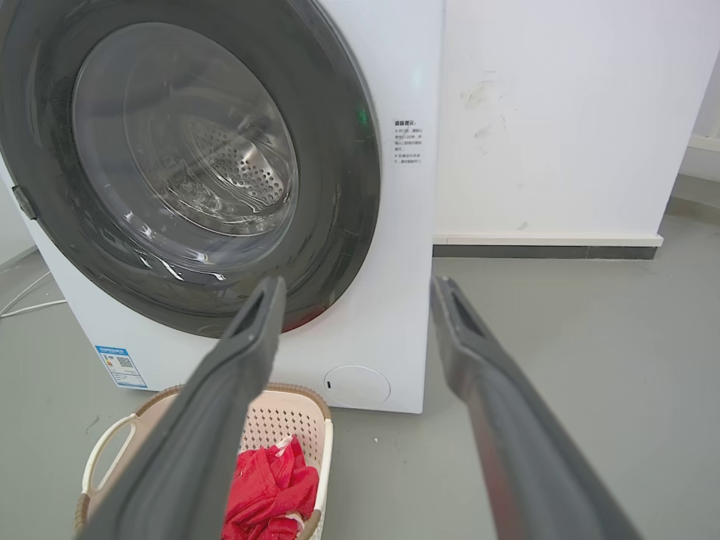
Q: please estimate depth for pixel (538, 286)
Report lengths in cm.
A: ~101.2 centimeters
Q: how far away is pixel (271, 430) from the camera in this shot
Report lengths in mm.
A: ~616 millimeters
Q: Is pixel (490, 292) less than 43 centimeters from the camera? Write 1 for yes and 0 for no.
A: 0
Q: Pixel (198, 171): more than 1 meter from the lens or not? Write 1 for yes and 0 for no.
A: 0
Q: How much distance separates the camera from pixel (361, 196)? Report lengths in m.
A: ~0.390 meters
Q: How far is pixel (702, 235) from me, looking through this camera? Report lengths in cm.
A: ~117.3 centimeters
